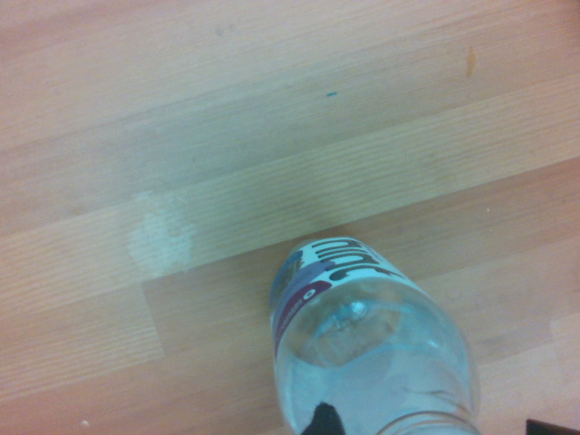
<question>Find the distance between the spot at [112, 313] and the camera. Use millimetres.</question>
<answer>298 millimetres</answer>
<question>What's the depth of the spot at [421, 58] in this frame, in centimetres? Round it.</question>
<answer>30 centimetres</answer>
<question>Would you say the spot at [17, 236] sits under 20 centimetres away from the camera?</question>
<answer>no</answer>
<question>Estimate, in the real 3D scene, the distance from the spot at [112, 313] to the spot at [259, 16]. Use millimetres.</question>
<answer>176 millimetres</answer>
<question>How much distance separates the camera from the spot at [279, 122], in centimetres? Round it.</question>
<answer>30 centimetres</answer>
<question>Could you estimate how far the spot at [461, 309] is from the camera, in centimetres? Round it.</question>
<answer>31 centimetres</answer>
